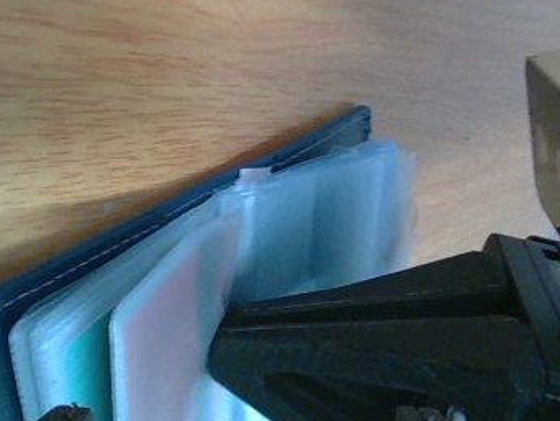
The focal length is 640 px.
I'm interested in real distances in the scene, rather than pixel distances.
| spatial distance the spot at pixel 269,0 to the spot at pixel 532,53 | 27.7 centimetres. |
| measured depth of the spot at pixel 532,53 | 39.1 centimetres. |
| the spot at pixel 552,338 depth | 15.1 centimetres. |
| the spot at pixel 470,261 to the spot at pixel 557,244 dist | 3.4 centimetres. |
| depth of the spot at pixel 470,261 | 18.4 centimetres. |
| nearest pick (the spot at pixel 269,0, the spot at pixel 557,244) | The spot at pixel 269,0. |
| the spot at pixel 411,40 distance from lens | 24.3 centimetres. |
